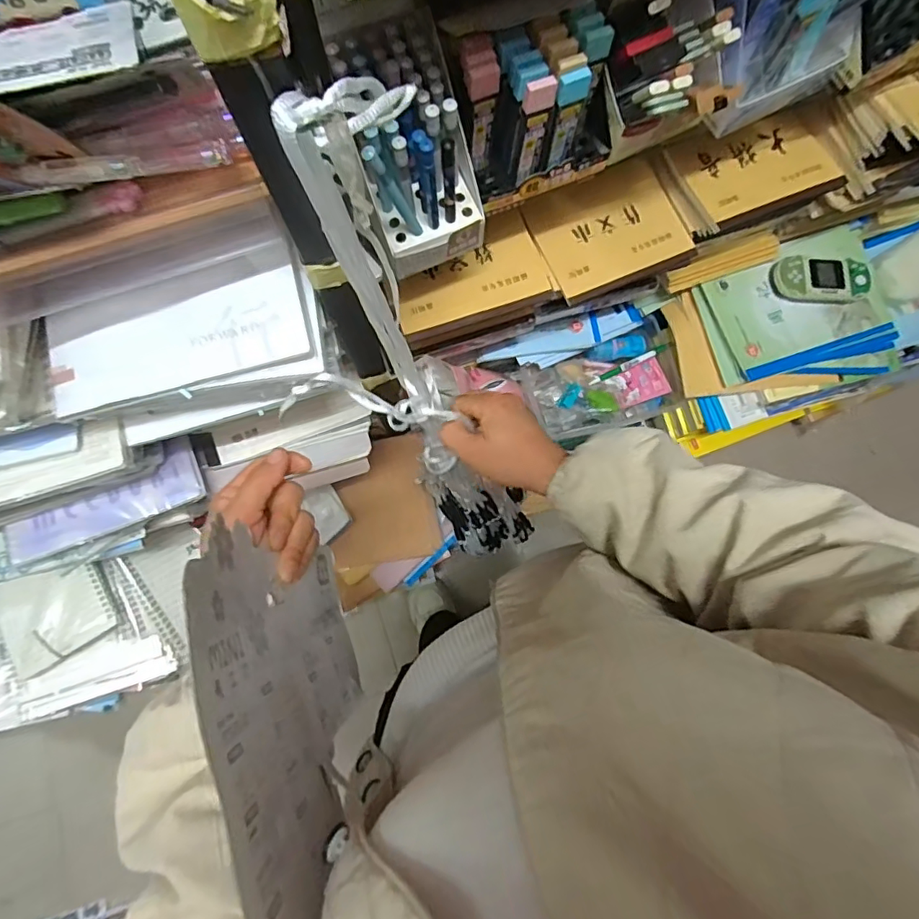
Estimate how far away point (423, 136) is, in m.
0.418
